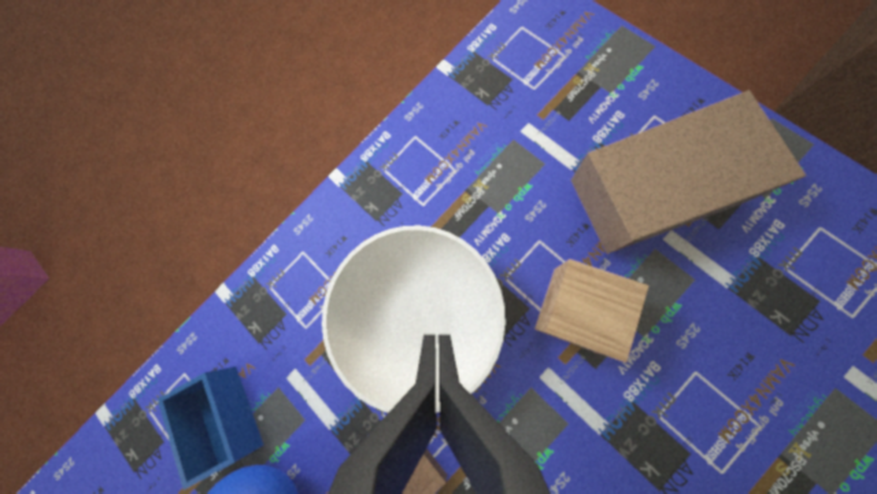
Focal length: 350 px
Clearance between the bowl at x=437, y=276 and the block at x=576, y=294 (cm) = 3
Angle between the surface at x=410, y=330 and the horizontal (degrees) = 0
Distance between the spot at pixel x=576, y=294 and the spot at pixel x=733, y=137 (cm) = 16
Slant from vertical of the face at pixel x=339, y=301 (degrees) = 19
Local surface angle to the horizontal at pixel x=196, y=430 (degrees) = 90
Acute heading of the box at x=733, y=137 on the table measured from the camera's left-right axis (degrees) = 20
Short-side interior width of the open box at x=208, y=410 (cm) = 4
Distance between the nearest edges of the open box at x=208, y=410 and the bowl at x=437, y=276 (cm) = 10
